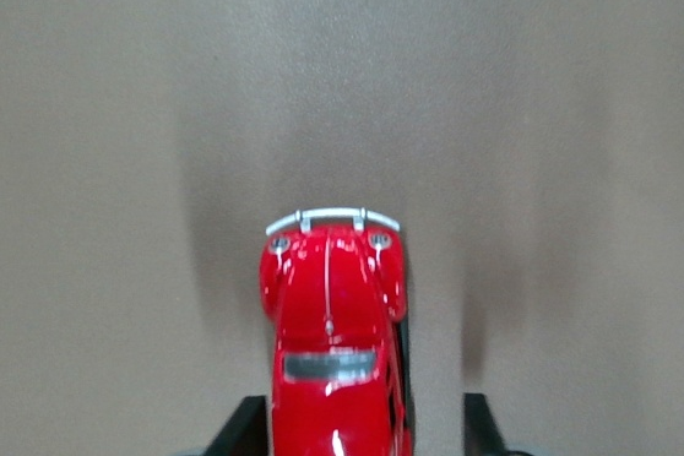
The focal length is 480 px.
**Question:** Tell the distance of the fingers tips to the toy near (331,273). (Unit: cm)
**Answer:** 5.9

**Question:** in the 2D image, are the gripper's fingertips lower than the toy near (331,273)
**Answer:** yes

